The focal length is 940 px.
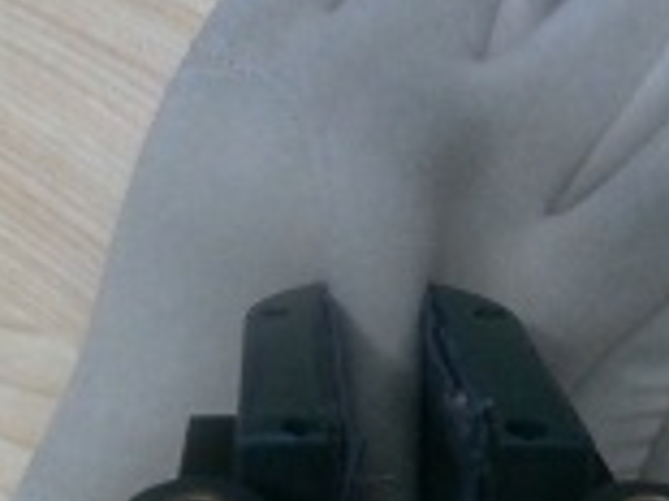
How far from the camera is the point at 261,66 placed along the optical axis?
0.453 ft

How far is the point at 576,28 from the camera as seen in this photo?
0.438 ft

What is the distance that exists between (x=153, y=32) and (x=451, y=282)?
103 millimetres

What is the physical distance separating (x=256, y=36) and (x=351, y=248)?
0.153 feet

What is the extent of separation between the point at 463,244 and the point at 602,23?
0.037 metres

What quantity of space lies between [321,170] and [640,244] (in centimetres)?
4.1

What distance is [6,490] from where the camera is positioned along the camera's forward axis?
0.149 meters

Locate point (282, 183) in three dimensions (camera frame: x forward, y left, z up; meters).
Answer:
(0.120, 0.007, 0.008)

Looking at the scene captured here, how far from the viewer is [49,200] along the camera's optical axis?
17.6cm

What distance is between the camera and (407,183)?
0.388 feet

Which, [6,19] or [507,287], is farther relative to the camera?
[6,19]

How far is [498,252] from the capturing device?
12.3cm

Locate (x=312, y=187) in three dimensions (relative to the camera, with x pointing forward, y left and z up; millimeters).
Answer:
(119, 3, 8)

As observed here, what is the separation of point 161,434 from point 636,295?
0.062m

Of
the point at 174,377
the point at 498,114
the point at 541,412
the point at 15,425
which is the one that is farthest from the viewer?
the point at 15,425

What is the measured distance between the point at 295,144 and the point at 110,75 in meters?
0.080

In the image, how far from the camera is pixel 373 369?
10.2 cm

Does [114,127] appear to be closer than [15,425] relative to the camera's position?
No

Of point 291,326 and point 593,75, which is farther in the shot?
point 593,75

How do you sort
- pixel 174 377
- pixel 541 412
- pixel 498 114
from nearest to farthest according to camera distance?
pixel 541 412, pixel 174 377, pixel 498 114

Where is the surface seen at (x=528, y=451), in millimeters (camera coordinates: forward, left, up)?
(73, -15, -16)

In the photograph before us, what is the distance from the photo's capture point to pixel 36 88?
19.0 centimetres

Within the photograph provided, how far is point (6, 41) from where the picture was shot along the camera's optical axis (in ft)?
0.651
